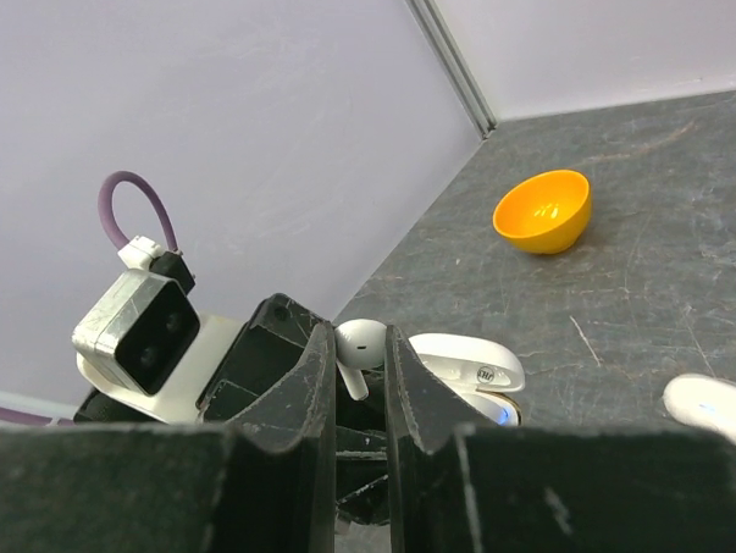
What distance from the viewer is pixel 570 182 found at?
0.545 m

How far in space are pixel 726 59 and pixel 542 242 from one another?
1.152ft

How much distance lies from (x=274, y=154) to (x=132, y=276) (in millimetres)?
551

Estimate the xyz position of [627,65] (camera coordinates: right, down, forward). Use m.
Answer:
(0.369, -0.300, 0.664)

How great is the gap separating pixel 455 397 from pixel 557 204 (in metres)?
0.528

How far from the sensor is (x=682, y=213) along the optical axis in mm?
486

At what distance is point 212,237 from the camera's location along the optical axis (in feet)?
2.269

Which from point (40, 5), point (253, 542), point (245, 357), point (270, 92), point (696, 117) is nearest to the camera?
point (253, 542)

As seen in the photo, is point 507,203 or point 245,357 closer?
point 245,357

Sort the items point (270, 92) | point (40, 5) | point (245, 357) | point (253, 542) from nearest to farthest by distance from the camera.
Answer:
point (253, 542), point (245, 357), point (40, 5), point (270, 92)

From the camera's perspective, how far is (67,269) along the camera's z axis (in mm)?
598

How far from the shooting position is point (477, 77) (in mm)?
870

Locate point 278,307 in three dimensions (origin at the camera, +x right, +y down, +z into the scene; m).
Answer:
(-0.043, 0.015, 0.229)

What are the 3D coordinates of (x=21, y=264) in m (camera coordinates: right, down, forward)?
(-0.417, -0.015, 0.571)

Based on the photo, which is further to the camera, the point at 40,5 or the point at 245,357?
the point at 40,5

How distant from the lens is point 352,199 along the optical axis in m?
0.808

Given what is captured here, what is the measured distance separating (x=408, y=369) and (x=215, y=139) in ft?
2.111

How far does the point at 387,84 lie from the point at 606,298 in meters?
0.528

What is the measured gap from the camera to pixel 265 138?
27.94 inches

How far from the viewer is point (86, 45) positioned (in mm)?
568

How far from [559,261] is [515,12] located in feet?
1.401

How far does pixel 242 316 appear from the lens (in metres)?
0.735

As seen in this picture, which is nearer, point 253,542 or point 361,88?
point 253,542
